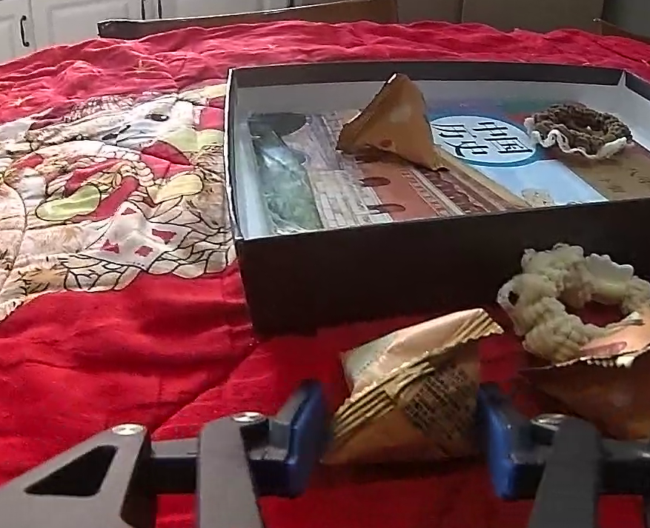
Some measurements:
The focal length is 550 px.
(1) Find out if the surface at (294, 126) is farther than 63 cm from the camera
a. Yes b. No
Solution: b
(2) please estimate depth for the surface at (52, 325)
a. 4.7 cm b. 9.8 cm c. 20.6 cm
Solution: c
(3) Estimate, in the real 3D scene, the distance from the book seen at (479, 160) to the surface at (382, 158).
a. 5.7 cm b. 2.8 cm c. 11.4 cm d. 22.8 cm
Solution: a
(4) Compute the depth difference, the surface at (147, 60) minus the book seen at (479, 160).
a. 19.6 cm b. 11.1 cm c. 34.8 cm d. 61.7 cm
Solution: a
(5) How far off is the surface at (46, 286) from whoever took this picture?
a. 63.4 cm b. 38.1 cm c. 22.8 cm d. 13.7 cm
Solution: c
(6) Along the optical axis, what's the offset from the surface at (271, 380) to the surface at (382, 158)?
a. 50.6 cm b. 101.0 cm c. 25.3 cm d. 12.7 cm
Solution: d
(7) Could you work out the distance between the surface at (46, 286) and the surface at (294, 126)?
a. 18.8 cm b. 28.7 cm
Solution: a
